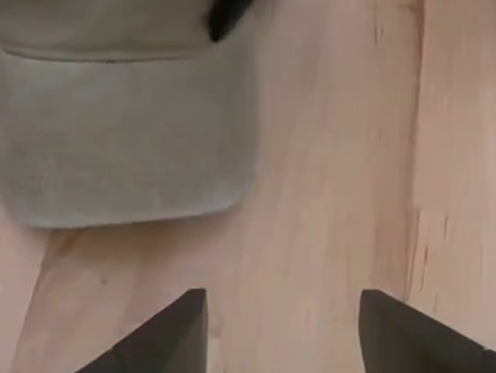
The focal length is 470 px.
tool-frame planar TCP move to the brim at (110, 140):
Left 70 mm / up 19 mm
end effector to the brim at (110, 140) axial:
115 mm
